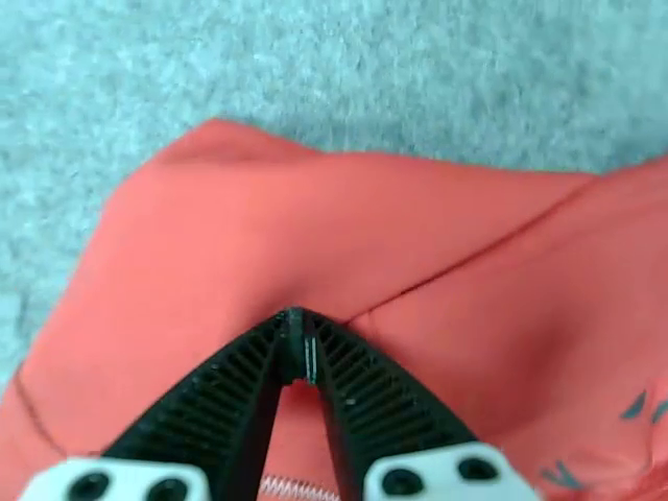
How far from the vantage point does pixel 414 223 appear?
13.2cm

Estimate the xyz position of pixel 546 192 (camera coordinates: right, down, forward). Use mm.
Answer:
(62, -14, 132)

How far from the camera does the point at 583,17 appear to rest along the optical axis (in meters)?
0.14

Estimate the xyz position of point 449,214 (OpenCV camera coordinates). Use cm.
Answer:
(3.6, -0.8, 13.2)

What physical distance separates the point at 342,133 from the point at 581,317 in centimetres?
8.7

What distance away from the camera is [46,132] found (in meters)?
0.14

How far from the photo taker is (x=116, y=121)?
13.9 centimetres

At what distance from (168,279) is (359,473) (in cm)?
8.0

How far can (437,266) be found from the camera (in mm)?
135

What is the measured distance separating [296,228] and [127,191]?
0.05 m

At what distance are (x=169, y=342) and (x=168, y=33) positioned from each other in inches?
3.49

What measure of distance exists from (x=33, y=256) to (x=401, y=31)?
0.13 meters

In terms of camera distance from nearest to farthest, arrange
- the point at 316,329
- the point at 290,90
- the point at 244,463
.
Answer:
the point at 244,463 → the point at 316,329 → the point at 290,90

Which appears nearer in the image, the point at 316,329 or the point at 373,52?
the point at 316,329

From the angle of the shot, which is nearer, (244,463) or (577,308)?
(244,463)

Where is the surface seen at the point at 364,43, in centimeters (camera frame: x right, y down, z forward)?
(1.3, -5.9, 14.1)

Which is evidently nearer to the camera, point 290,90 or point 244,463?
point 244,463

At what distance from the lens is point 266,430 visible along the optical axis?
10.5 centimetres

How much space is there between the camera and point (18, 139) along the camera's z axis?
13.8cm

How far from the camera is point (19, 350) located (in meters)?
0.15

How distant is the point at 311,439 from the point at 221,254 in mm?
61

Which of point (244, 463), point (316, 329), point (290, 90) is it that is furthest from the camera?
point (290, 90)

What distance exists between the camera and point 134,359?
14.4cm
